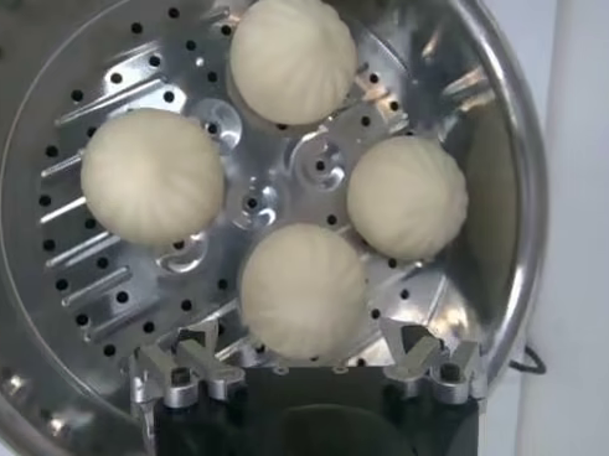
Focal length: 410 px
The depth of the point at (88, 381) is 22 centimeters.
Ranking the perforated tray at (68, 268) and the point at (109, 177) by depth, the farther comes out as the perforated tray at (68, 268).
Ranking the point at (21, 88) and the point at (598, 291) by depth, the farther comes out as the point at (598, 291).
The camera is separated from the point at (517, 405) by 46 centimeters.
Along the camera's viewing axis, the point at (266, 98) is 23 centimeters out.
